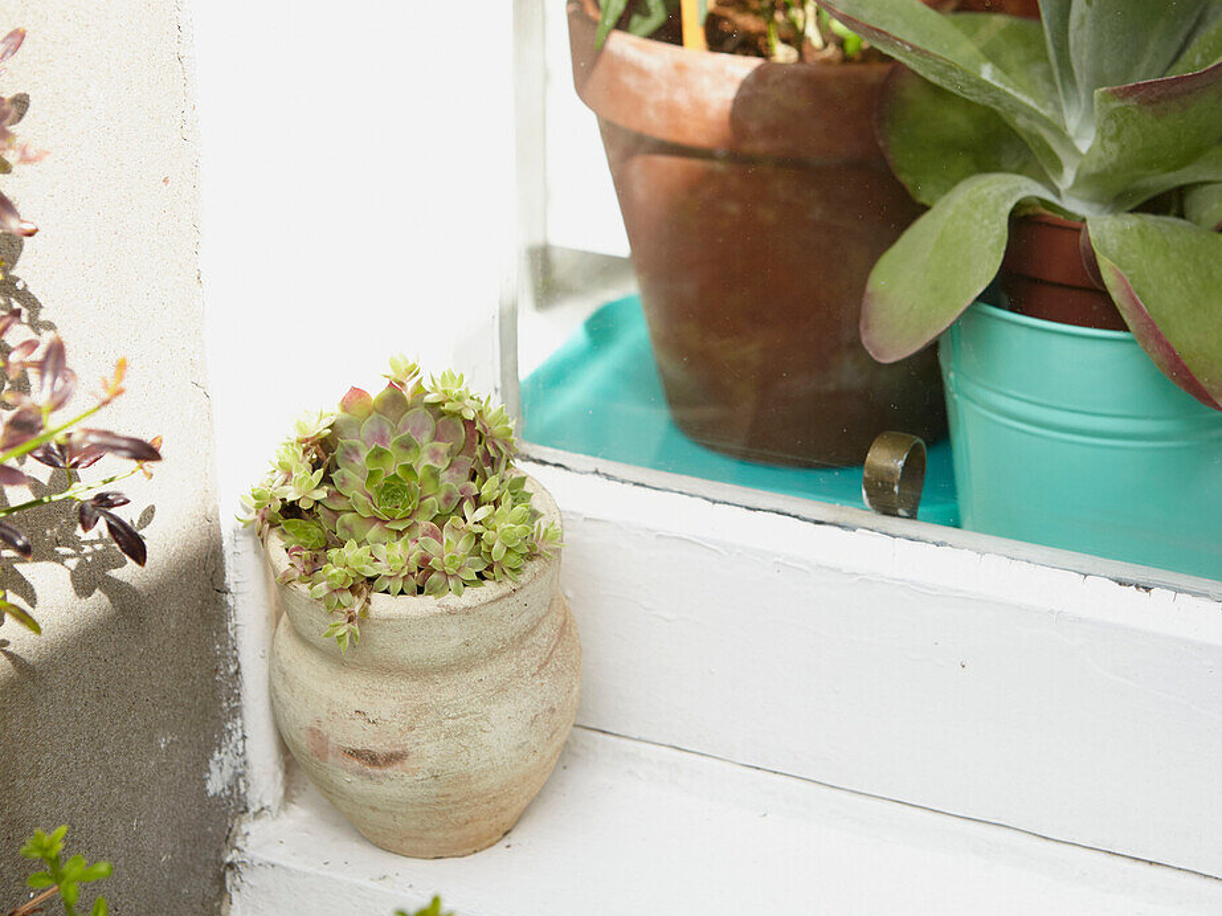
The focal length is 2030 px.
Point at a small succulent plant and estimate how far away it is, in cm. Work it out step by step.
Pixel: (401, 497)
Opposite edges: (246, 518), (523, 477)
Apparent span = √((523 − 246)² + (518 − 477)²) = 280 px
Actual span ≈ 10.7 cm
Depth = focal length × actual span ÷ apparent span = 2030 × 10.7 ÷ 280 = 77.6 cm
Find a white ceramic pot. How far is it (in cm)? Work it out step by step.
Pixel: (430, 706)
Opposite edges: (290, 749), (579, 655)
Apparent span = √((579 − 290)² + (749 − 655)²) = 304 px
Actual span ≈ 11.7 cm
Depth = focal length × actual span ÷ apparent span = 2030 × 11.7 ÷ 304 = 78.1 cm
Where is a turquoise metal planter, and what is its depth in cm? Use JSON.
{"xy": [1116, 444], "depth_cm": 79.7}
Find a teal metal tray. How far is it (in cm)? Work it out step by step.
Pixel: (644, 432)
Opposite edges: (530, 375), (955, 519)
Apparent span = √((955 − 530)² + (519 − 375)²) = 449 px
Actual span ≈ 19.9 cm
Depth = focal length × actual span ÷ apparent span = 2030 × 19.9 ÷ 449 = 90.0 cm
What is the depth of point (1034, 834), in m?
0.851
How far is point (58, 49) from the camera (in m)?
0.691
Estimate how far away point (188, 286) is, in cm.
75.8
